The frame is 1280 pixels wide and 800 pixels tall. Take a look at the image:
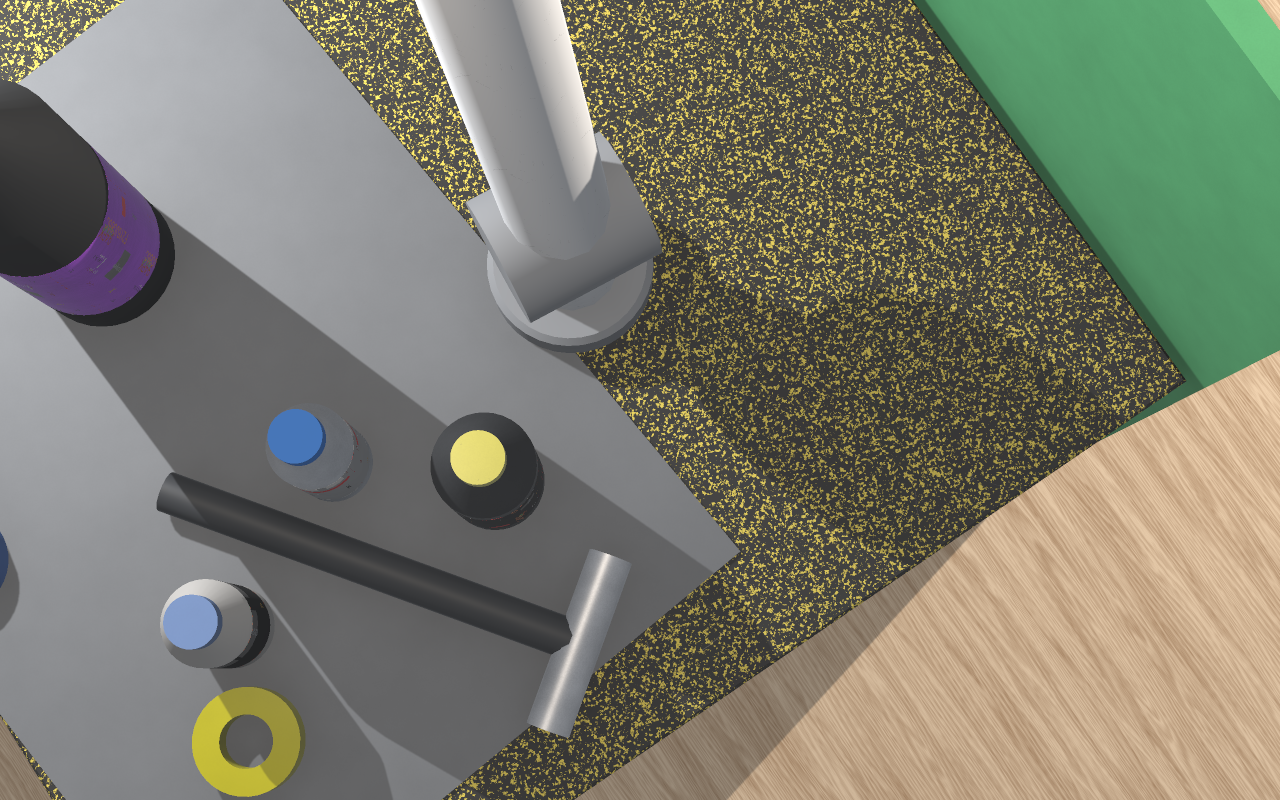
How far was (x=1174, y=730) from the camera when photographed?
184.4 centimetres

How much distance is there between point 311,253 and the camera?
4.029 feet

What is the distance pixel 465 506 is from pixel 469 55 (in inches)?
13.48

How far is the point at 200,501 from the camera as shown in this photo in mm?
1181

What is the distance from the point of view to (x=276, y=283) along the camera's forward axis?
1225mm

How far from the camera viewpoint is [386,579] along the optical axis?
1.176 meters

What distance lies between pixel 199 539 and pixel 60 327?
159mm

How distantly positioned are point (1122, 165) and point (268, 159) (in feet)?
1.708

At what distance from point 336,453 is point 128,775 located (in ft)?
0.829

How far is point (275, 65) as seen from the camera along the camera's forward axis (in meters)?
1.245

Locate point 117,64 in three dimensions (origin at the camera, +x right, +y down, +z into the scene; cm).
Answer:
(-33.0, -21.2, 124.5)

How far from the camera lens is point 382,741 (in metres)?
1.187

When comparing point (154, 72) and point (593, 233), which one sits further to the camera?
point (154, 72)

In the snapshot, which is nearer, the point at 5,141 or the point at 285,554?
the point at 5,141

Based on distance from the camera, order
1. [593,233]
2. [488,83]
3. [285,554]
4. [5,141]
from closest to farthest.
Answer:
1. [488,83]
2. [5,141]
3. [593,233]
4. [285,554]

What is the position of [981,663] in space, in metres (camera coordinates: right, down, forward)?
(0.321, 0.248, 1.852)

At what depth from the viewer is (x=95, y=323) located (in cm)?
121.1

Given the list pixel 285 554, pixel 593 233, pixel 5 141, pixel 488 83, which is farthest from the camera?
pixel 285 554

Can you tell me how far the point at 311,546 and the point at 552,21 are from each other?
17.57 inches

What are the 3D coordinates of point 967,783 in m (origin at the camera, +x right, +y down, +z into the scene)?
(0.305, 0.357, 1.837)

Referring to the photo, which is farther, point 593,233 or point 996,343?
point 996,343

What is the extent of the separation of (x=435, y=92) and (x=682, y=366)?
0.768 ft

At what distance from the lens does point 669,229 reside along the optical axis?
1.232 m
